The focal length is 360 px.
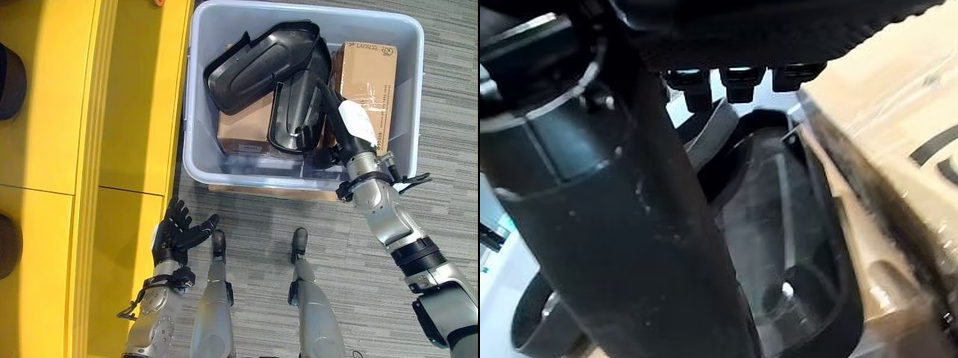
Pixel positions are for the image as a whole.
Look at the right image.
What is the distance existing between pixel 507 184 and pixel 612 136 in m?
0.02

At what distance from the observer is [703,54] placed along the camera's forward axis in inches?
2.57

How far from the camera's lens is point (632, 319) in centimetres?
6.6

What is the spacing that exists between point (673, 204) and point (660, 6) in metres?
0.03

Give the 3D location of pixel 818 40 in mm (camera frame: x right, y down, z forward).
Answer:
(17, -24, 66)

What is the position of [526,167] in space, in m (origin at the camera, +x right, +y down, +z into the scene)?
(-0.027, -0.002, 0.051)

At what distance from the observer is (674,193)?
0.203ft

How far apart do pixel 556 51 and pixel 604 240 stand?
2.8cm

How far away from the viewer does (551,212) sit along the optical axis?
0.175 ft

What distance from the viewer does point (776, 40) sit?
6.4cm

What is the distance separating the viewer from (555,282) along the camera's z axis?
0.200ft

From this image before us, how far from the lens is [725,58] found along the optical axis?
0.07m

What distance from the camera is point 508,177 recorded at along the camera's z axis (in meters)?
0.05

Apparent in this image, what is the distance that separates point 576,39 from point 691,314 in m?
0.05

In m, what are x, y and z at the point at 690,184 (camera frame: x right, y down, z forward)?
(-0.005, 0.001, 0.068)

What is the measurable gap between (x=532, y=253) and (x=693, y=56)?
4.3 cm

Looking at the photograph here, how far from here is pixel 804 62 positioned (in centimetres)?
7.3

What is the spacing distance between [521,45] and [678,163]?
0.03 metres
